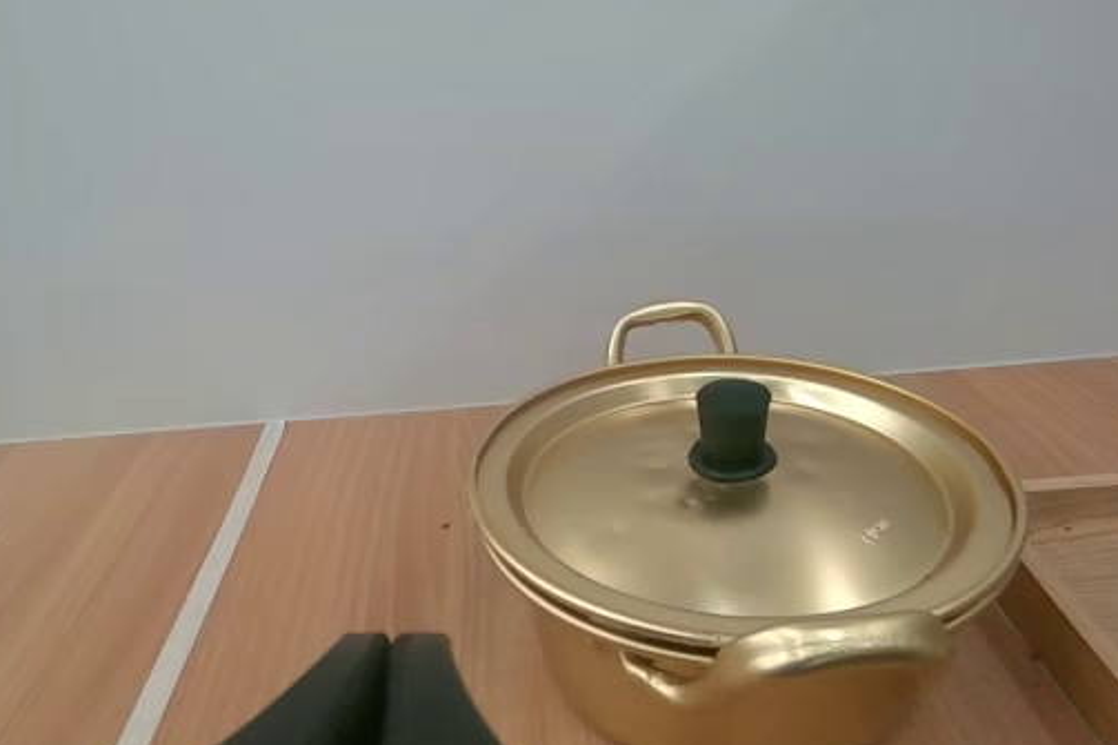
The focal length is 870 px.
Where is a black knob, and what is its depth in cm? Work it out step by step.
Position in the image: (730, 450)
Edge pixels: (733, 379), (733, 481)
Size in pixels = 481 - 379 = 102 px
Physical size ≈ 3.2 cm
Distance = focal length × physical size / size in pixels = 870 × 3.2 / 102 = 27.3 cm
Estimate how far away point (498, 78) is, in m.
0.41
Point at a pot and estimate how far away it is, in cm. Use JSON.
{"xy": [750, 543], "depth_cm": 24.8}
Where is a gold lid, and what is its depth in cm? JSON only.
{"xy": [874, 505], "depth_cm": 26.0}
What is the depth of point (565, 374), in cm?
49.2
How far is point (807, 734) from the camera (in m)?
0.24
